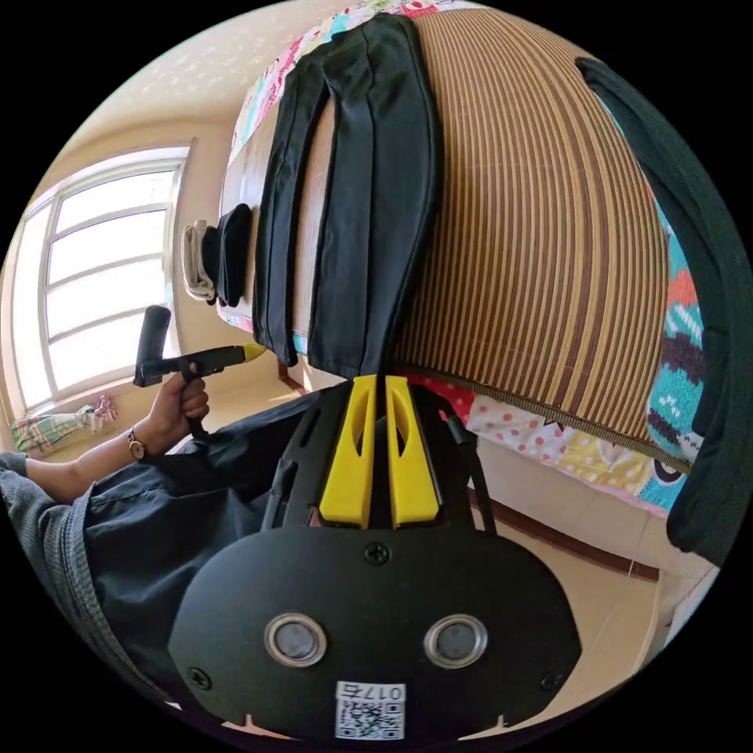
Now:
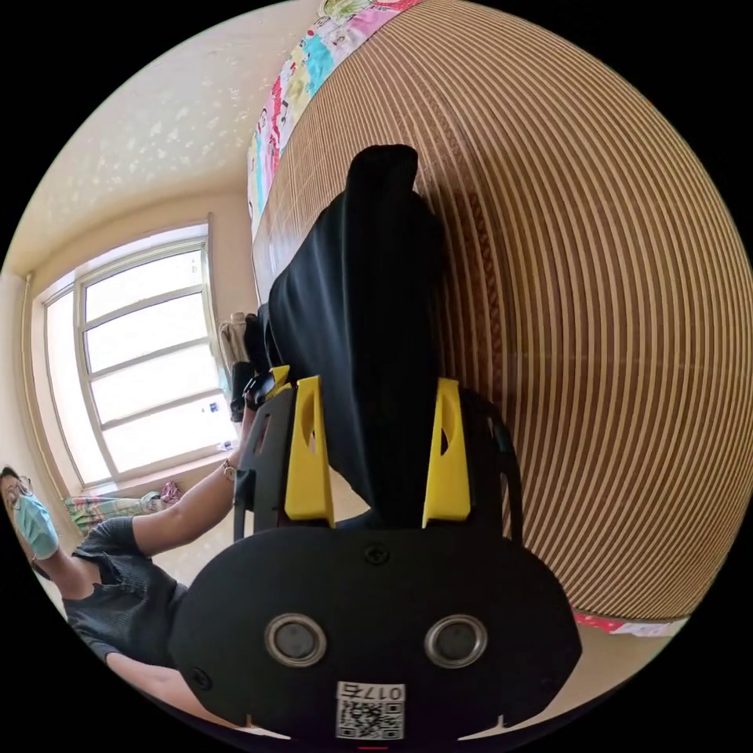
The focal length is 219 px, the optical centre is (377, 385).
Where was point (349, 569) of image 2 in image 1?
on the gripper
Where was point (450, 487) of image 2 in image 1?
moved
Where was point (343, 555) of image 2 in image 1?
on the gripper
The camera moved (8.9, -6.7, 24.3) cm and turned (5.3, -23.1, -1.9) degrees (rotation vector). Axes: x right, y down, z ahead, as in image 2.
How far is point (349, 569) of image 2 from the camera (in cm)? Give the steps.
Same point in image 1: it moves with the camera, so can't triangulate
Depth ≈ 4.1 cm
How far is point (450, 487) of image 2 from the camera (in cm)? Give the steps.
Same point in image 1: it moved, so can't triangulate
Depth ≈ 6.7 cm
